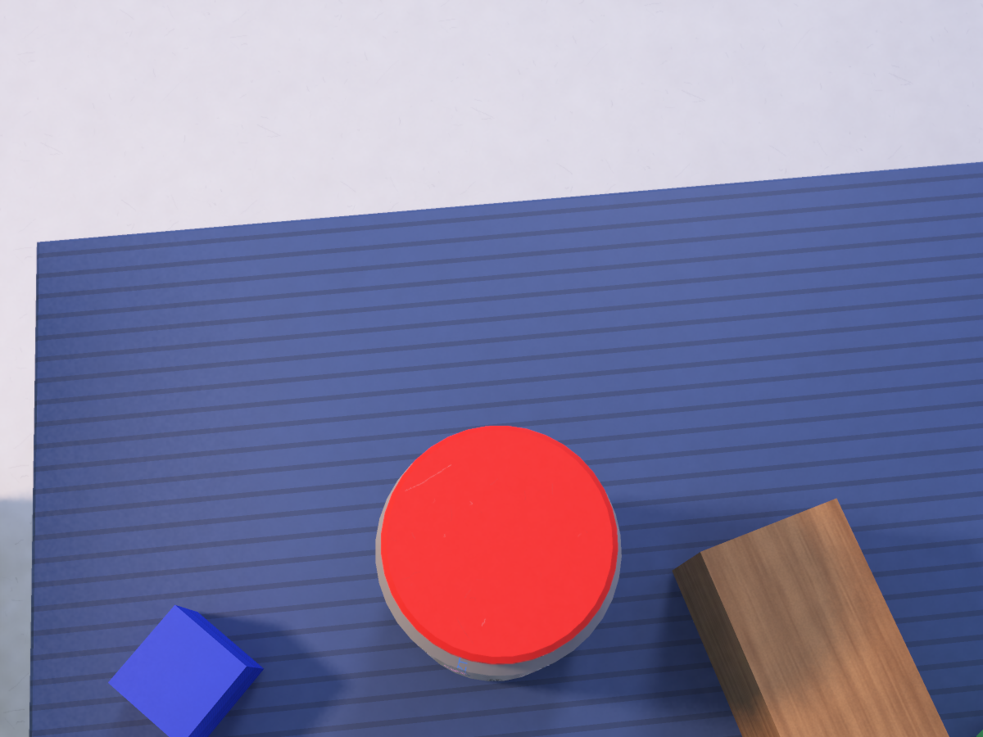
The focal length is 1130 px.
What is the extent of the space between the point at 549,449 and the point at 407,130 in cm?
95.3

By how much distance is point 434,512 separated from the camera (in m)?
0.363

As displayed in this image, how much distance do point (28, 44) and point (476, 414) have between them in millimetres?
1010

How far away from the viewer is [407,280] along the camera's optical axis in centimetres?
54.1

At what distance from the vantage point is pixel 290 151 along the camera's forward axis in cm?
125.9

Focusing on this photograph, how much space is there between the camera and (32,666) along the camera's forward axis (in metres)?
0.489

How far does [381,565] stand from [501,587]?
4.5cm

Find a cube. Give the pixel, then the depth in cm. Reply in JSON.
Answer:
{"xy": [186, 675], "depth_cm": 45.1}

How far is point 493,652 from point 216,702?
15.3 cm

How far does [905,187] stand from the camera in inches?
21.95

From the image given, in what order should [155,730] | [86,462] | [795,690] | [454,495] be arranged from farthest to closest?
[86,462], [155,730], [795,690], [454,495]

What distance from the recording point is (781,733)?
42.1 cm

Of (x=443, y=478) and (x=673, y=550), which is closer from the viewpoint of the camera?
(x=443, y=478)

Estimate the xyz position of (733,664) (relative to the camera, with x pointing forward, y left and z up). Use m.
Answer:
(0.453, -0.097, -0.118)

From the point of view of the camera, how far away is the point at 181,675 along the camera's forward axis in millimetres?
451

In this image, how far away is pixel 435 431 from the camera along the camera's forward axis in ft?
1.707

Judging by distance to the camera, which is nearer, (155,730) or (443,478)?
(443,478)

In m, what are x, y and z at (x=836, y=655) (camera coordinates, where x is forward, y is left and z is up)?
(0.429, -0.131, -0.109)
